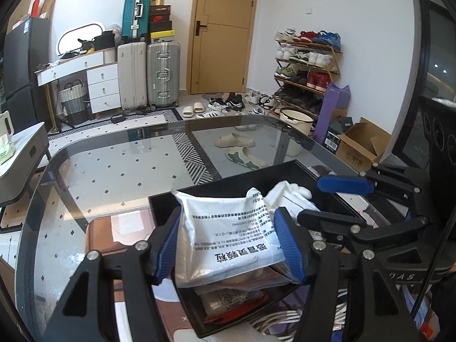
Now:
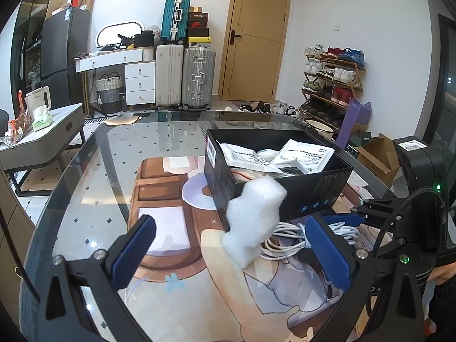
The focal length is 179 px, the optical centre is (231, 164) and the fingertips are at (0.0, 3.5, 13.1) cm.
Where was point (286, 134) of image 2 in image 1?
[274, 174]
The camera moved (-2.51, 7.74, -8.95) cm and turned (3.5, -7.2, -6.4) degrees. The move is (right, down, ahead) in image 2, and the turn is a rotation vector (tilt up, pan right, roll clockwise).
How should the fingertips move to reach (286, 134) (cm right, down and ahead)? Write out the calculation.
Match in image 1: (274, 174)
Lens distortion: small
Corrected for the turn = (274, 174) rotated by (-3.5, 7.2, 6.4) degrees = (297, 192)
Shift in y = 192 - 134 = 58 px
Pixels from centre = 192 - 164 = 28 px
Depth = (focal length * move down - pixels from centre * move ahead) / shift = (179 * 7.74 - 28 * (-8.95)) / 58 = (1385.46 - (-250.6)) / 58 = 1636.06 / 58 = 28.2 cm
Right of the camera ~ 9.1 cm
Down from the camera ~ -4.8 cm
Offset = (right, down, depth) - fingertips = (9.1, -4.8, 28.2) - (0.0, 3.5, 13.1) = (9.1, -8.3, 15.1) cm
Between the fingers? no
